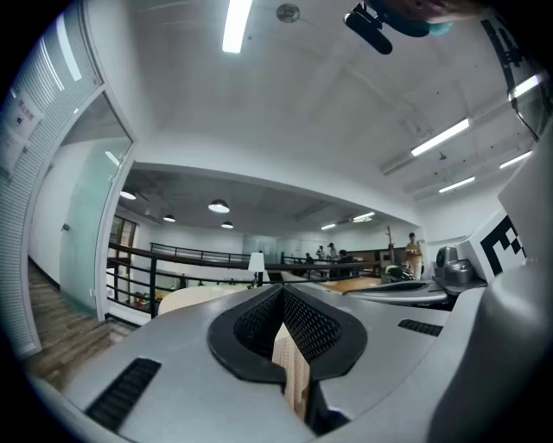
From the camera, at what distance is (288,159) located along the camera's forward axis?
201.7 centimetres

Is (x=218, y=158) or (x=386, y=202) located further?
(x=386, y=202)

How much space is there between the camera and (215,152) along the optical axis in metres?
1.640

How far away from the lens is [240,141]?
1.814 metres

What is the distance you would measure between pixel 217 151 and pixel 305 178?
4.601 ft

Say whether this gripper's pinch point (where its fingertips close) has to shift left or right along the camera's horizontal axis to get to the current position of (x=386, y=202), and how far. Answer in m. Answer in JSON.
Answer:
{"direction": "right", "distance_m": 2.818}

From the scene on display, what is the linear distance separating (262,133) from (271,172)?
2.565 ft

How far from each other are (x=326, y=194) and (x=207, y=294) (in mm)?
2119

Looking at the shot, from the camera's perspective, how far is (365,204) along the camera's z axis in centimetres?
245.1

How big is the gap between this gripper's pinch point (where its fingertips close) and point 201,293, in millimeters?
1134

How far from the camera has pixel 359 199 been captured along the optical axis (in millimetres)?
2427

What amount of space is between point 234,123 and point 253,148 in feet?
2.029

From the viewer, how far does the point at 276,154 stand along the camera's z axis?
196.5cm

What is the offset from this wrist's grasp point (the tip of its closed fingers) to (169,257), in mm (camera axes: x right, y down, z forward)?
(-1261, 377, 1117)

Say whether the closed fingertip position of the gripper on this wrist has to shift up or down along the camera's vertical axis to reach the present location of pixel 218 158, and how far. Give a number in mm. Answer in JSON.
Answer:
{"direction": "up", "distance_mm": 910}

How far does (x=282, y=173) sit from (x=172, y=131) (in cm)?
191.4

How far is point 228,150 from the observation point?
171.3cm

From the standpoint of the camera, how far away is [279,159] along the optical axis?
196.1cm

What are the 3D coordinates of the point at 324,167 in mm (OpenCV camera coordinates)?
(860, -984, 2259)

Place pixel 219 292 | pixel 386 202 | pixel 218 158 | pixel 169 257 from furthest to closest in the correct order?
pixel 386 202 > pixel 218 158 > pixel 169 257 > pixel 219 292

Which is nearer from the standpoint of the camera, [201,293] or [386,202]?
[201,293]

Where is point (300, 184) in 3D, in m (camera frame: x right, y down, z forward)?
(0.342, -0.551, 1.968)

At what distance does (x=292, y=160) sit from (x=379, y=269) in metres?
2.994

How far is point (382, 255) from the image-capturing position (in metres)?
2.615

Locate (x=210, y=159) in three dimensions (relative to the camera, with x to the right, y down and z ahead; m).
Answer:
(-0.931, -0.834, 1.585)

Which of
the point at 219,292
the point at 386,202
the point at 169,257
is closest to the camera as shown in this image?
the point at 219,292
